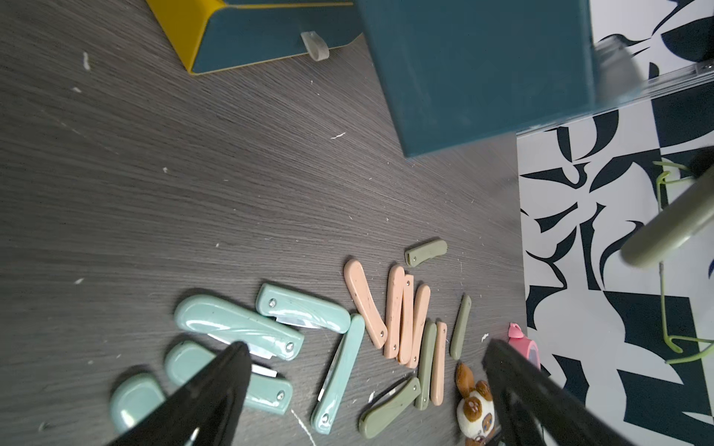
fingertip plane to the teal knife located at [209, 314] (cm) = 6
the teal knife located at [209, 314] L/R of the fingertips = left
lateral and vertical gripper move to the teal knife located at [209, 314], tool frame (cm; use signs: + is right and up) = -10, -5
